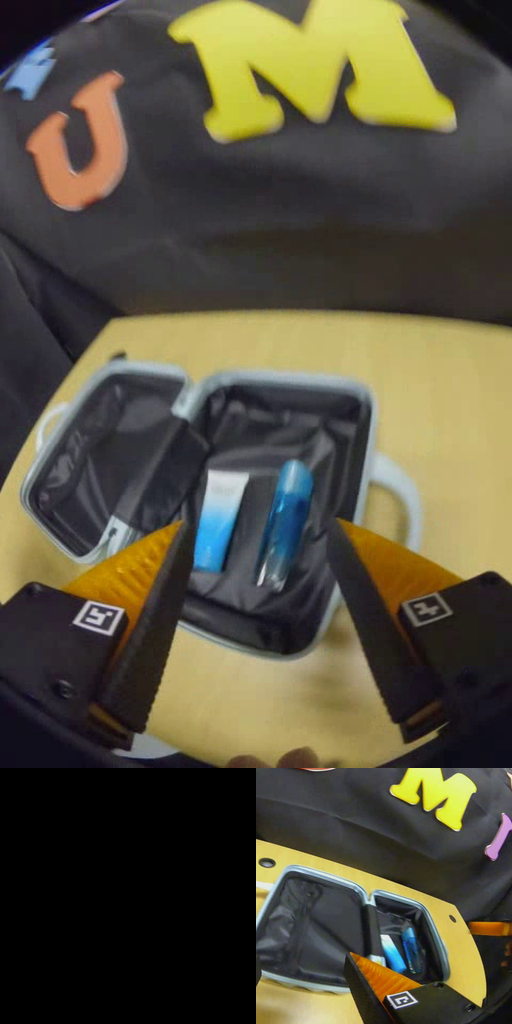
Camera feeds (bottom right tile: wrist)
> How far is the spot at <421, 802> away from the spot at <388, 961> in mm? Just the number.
551
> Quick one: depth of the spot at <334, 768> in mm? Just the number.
364
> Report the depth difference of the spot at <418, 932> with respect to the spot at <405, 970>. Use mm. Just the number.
112
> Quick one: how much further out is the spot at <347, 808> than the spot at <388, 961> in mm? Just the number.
106
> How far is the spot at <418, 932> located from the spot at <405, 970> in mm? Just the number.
144
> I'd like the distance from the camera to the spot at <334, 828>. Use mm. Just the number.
501
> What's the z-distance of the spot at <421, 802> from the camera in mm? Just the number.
516
